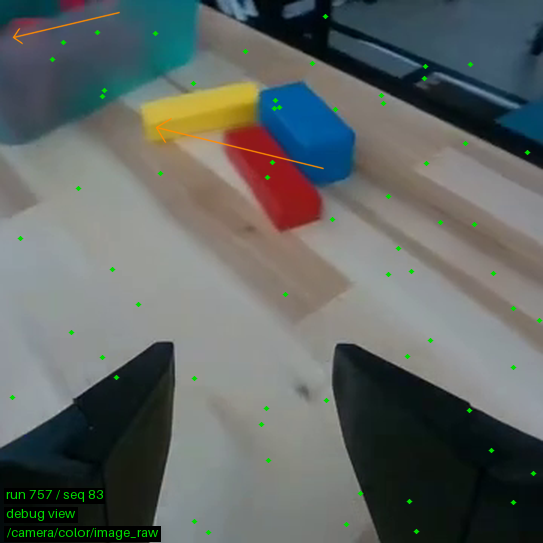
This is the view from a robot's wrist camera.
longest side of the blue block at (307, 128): 7.0 cm
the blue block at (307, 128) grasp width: 3.5 cm
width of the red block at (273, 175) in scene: 2.7 cm
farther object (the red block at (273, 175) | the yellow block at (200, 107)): The yellow block
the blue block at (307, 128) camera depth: 26.2 cm
